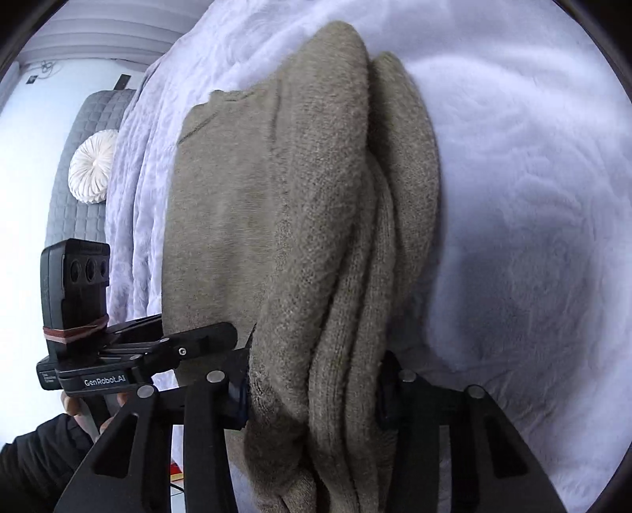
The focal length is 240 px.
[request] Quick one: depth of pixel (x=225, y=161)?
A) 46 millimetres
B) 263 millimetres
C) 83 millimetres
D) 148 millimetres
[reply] D
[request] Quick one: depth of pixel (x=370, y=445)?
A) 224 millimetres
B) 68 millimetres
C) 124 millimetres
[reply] B
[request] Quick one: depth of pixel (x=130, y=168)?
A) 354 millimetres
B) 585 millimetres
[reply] B
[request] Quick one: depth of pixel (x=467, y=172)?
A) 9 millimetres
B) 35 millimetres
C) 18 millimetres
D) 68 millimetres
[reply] D
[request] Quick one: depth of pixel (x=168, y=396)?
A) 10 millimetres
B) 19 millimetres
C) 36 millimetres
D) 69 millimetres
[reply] D
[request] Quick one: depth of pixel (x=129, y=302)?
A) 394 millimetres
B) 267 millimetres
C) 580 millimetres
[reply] C
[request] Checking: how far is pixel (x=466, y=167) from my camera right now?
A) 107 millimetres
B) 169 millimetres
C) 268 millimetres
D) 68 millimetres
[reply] D
